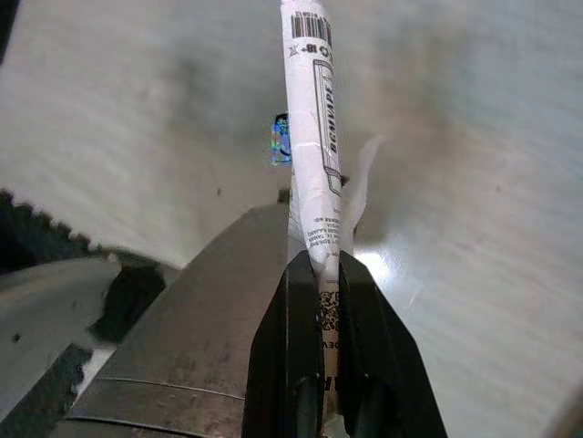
Is the narrow white printed wrapper at <310, 109> more distant from the camera than 5 centimetres? (yes/no) -> yes
Could you estimate how far the spot at <485, 231> is from the camera? Spell it out. -> fifty-seven centimetres
Give me the depth of the spot at <397, 323>. Spell it out. -> eight centimetres
camera distance: the spot at <301, 121> less than the spot at <327, 325>? (yes/no) -> no
How far from the camera would you say the spot at <459, 353> is? Spell it out. -> fifty-eight centimetres
Please report the distance between the lens and the spot at <437, 315>. Spell it out. -> fifty-eight centimetres
